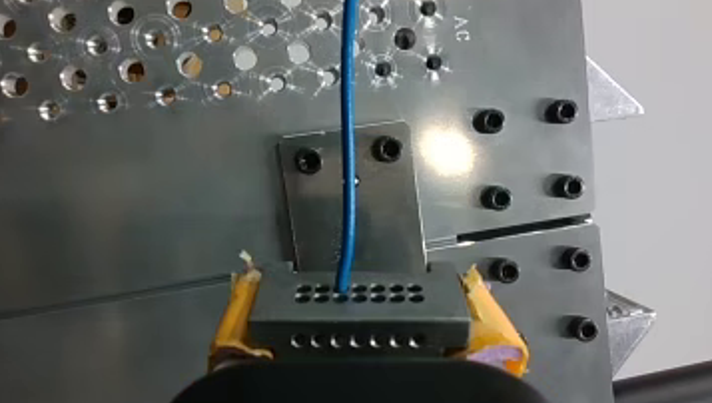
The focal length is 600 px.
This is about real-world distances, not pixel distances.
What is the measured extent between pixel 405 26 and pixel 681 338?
21.3cm

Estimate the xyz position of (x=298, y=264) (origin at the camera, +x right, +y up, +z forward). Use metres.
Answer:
(-0.022, -0.024, 0.227)

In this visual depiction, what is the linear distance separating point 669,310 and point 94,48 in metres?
0.284

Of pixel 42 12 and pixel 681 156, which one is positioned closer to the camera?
pixel 42 12

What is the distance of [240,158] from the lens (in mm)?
223

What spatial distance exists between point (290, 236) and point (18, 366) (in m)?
0.109

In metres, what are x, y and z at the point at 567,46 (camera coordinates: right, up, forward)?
(0.083, 0.060, 0.238)

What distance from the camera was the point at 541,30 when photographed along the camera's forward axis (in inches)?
9.28

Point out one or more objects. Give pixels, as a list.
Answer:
- blue cable (350, 104)
- black connector (357, 316)

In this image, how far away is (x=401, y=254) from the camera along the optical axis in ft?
0.759

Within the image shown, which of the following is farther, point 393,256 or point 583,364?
point 583,364

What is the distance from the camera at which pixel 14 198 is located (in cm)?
21.2

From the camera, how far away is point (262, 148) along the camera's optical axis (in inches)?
8.81

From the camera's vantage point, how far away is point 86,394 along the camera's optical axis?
0.223 meters

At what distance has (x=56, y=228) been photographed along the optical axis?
0.216m

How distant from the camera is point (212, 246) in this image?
22.4 cm

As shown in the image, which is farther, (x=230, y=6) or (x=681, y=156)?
(x=681, y=156)

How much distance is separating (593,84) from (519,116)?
4.4 centimetres
